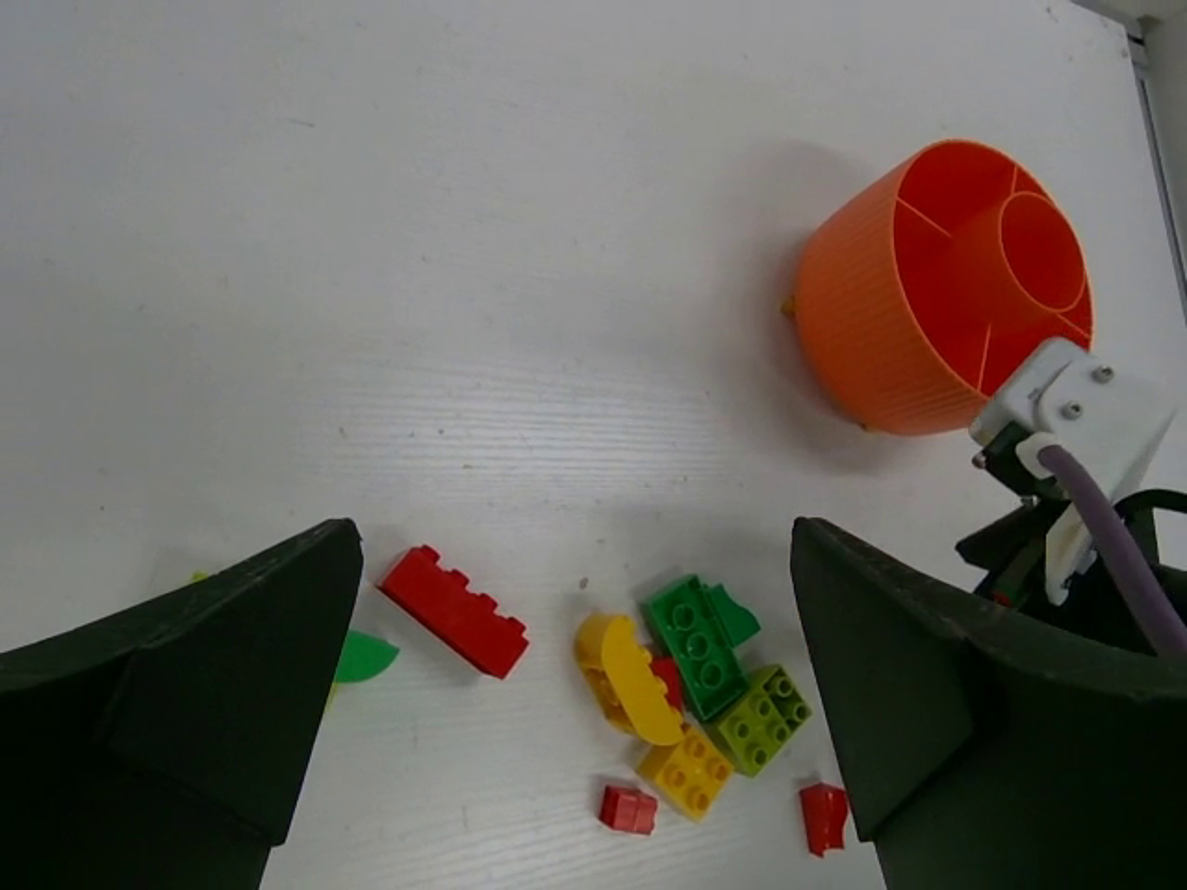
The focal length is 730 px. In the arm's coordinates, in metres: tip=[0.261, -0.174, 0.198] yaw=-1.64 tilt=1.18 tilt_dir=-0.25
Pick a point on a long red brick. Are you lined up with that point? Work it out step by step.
Long red brick: pixel (455, 610)
Going straight down, the gripper lands at: (425, 586)
Offset right in the image ~ 0.013 m
Offset up in the image ~ -0.009 m
Image right, in the arm's axes = (cos(yaw), sin(yaw)) = (cos(-1.64), sin(-1.64)) = (-0.069, -0.998)
Image up, in the arm's axes = (-sin(yaw), cos(yaw)) = (0.998, -0.069)
Move = offset right * image right + offset up * image up = 0.013 * (-0.069, -0.998) + (-0.009) * (0.998, -0.069) = (-0.010, -0.012) m
New position = tip + move = (0.261, -0.174) + (-0.010, -0.012) = (0.251, -0.186) m
Length of the move = sqrt((-0.010)**2 + (-0.012)**2) = 0.016 m
Lined up (within 0.02 m)? 0.016 < 0.02, so yes
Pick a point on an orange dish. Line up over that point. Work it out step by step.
Orange dish: pixel (946, 279)
Going straight down, the gripper lands at: (425, 586)
Offset right in the image ~ 0.240 m
Offset up in the image ~ 0.154 m
Image right, in the arm's axes = (cos(yaw), sin(yaw)) = (cos(-1.64), sin(-1.64)) = (-0.069, -0.998)
Image up, in the arm's axes = (-sin(yaw), cos(yaw)) = (0.998, -0.069)
Move = offset right * image right + offset up * image up = 0.240 * (-0.069, -0.998) + 0.154 * (0.998, -0.069) = (0.137, -0.250) m
New position = tip + move = (0.261, -0.174) + (0.137, -0.250) = (0.398, -0.424) m
Length of the move = sqrt(0.137**2 + (-0.250)**2) = 0.285 m
Already lined up (within 0.02 m)? 0.285 >= 0.02, so no
